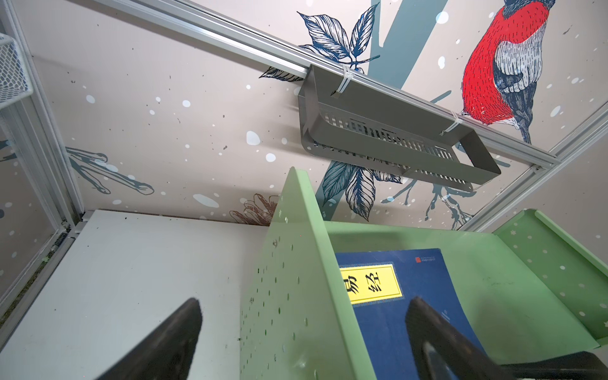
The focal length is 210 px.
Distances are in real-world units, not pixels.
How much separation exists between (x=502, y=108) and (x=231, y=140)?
0.652 metres

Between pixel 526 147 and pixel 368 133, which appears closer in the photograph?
pixel 368 133

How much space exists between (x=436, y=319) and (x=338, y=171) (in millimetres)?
501

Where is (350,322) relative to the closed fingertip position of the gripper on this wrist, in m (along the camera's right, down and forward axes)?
(0.029, 0.024, 0.031)

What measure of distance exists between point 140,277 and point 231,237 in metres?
0.193

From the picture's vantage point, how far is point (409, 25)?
1.265 feet

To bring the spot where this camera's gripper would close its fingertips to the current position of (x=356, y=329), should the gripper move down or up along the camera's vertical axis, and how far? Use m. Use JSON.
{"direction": "down", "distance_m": 0.027}

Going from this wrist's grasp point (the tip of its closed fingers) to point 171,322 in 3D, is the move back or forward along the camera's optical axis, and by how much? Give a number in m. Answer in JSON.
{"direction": "back", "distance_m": 0.017}

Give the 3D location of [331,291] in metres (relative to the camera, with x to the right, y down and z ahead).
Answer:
(0.018, 0.063, 0.135)

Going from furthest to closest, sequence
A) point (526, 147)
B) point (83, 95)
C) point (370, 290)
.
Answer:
1. point (526, 147)
2. point (83, 95)
3. point (370, 290)

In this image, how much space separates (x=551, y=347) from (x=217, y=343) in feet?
1.653

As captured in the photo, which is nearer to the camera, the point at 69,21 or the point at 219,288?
the point at 69,21

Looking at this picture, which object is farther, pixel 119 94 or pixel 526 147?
pixel 526 147

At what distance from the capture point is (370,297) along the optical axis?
206mm

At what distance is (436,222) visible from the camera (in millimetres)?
797

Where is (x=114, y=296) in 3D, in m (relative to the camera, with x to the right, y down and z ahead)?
(-0.338, 0.186, 0.383)

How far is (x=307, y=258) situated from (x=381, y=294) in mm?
97

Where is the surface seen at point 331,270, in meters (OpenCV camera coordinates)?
(0.019, 0.054, 0.145)

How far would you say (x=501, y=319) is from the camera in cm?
29.2

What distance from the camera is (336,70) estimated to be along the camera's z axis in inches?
13.96

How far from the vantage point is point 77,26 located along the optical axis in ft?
0.987

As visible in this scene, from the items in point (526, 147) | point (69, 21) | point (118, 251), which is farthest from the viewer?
point (526, 147)

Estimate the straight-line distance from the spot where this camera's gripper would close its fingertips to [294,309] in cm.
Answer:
10.0

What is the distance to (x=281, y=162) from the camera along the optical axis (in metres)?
0.518

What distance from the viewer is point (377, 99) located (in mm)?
396

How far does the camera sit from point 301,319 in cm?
16.7

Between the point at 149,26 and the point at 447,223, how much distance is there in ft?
3.245
